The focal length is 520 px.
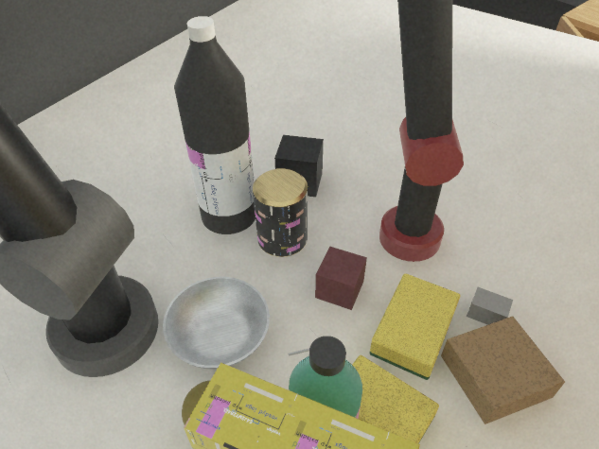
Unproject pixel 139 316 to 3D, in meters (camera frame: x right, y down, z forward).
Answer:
(-0.200, 0.115, 0.644)

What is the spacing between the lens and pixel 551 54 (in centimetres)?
112.7

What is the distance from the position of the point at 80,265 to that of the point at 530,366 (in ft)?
1.618

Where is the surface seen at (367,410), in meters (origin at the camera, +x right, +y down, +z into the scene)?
(0.073, 0.201, 0.570)

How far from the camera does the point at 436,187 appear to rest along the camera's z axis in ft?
2.196

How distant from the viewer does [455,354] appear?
0.608m

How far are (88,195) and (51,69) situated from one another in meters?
0.590

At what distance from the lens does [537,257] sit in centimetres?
75.2

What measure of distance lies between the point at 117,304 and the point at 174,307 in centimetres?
7.7

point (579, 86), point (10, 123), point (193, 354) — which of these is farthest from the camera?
point (579, 86)

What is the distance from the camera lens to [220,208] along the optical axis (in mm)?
744

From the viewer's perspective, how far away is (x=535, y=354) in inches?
23.74

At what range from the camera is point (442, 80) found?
1.828 ft

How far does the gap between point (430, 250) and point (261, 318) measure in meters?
0.253

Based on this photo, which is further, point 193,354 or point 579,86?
point 579,86

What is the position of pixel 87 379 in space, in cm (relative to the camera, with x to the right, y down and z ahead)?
(-25.8, 18.9, 62.4)

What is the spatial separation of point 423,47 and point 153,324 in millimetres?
448

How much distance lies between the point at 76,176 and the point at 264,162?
0.325 meters

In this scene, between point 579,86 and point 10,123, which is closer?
point 10,123

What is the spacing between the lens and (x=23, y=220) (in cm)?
47.8

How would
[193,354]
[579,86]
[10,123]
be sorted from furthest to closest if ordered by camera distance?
[579,86] > [193,354] > [10,123]

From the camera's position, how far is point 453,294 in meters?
0.667
